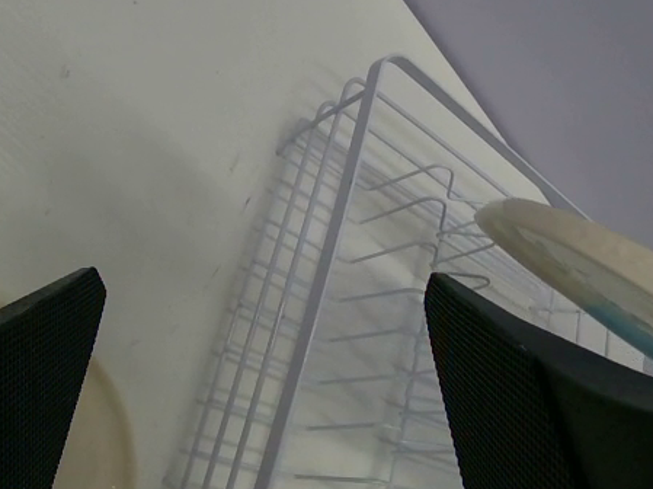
Relative to my fingers, the rack at <329, 296> is on my right.
Lining my fingers up with the held plate at <620, 281> takes a sideways move of 14.2 centimeters right.
Moving straight along its axis, the tool tip reaches the level of the held plate at <620, 281> after 4.4 centimeters.
